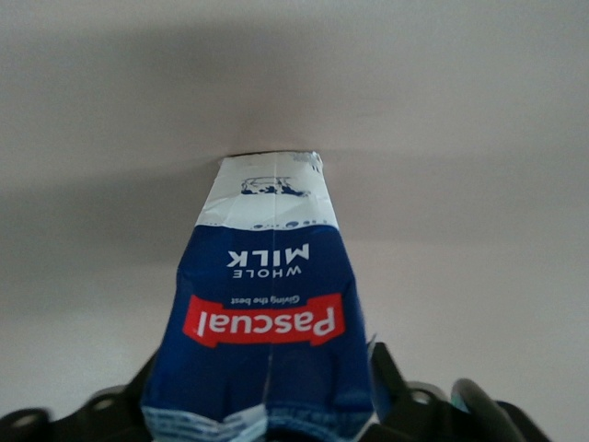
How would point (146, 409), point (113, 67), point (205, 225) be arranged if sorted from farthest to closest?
point (113, 67)
point (205, 225)
point (146, 409)

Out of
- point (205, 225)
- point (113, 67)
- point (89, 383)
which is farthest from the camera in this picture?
point (89, 383)

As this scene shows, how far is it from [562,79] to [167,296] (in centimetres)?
36.0

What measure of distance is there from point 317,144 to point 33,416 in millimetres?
216

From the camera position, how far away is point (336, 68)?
9.25 inches

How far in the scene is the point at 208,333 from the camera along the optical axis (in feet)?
0.373

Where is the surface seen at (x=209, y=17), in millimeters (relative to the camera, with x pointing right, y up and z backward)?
(-54, 126, -217)

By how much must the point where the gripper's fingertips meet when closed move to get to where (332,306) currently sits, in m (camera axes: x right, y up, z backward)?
(0.023, 0.031, 0.039)

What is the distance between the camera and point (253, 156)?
0.258 meters

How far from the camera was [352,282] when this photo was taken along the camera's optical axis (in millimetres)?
138

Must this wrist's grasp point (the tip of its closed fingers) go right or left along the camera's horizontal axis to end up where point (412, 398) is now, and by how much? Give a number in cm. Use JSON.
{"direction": "right", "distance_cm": 4.6}

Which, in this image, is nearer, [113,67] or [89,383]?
[113,67]

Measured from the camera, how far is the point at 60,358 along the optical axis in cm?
37.3

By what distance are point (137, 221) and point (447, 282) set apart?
283 mm

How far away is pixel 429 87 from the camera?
243mm

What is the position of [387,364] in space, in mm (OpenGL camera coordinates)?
(33, -52, -130)

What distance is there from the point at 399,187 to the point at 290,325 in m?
0.196

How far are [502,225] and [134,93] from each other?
1.007 ft

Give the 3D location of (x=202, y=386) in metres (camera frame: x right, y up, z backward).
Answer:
(-0.026, -0.046, -0.099)

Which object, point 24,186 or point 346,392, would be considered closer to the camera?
point 346,392

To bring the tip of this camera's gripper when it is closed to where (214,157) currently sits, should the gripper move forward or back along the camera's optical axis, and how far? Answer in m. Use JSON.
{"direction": "forward", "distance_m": 0.100}

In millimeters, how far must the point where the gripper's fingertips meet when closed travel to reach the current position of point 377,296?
200

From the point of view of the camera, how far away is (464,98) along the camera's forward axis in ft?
0.814

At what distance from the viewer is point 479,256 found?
32.1 cm

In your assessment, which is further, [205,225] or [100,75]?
[100,75]

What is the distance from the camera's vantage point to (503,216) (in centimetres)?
30.0

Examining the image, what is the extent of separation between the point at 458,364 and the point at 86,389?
0.424 m
